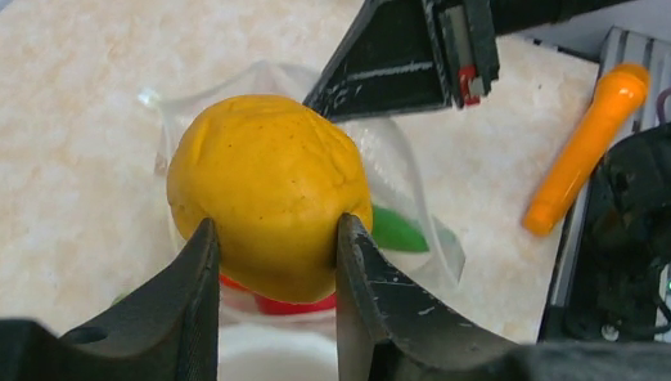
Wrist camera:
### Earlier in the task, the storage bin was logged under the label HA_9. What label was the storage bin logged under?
HA_9

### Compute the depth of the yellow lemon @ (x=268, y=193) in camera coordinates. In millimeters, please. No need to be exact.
140 mm

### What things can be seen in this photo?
There is a rounded yellow object between black gripper fingers, a clear plastic bag, red and green items, an orange rod-shaped object, a white object, black robot parts and a metal rail on a mottled beige surface.

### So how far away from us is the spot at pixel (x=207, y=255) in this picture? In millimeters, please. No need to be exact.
113 mm

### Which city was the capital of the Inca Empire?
Cusco, in what is now Peru, was the capital of the Inca Empire.

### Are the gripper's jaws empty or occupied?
Occupied

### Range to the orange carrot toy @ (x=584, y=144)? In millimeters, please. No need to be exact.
574 mm

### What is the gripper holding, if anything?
A rounded yellow-orange object

